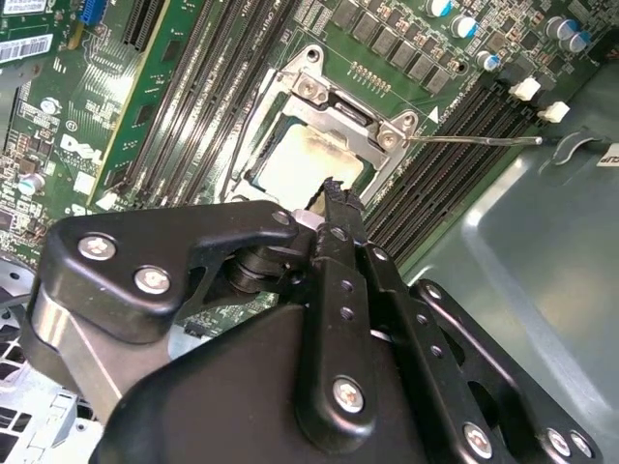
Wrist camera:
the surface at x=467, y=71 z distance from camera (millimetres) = 177
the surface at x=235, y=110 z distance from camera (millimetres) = 181
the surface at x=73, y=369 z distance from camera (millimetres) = 68
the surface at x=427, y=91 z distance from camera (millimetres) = 182
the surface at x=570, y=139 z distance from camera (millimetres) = 178
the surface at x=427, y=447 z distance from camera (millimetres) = 66
